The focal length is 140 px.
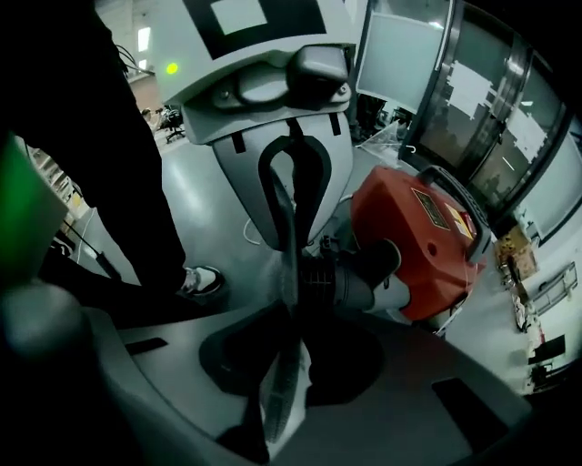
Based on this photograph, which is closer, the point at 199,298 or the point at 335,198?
the point at 335,198

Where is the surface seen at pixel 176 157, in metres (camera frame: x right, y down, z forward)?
(-1.236, -0.801, 1.090)

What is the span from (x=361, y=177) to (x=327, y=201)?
3.788 feet

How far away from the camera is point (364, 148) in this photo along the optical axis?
1.412 metres

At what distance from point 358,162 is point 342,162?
1.402m

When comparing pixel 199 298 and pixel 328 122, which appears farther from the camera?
pixel 199 298

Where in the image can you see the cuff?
[356,278]

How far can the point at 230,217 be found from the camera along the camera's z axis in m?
0.672

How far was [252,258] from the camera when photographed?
560mm

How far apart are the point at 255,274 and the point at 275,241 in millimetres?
447

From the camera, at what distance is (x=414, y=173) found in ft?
4.213

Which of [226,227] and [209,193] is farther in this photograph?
[209,193]

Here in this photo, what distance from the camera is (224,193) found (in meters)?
0.768

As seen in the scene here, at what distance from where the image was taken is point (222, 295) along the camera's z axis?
1.535ft

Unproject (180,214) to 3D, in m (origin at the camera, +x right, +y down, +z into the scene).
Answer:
(-0.657, -0.110, 0.665)

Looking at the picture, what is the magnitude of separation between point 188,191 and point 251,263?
70.5 cm

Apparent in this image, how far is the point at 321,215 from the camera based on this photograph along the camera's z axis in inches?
4.90

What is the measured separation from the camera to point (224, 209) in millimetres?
698
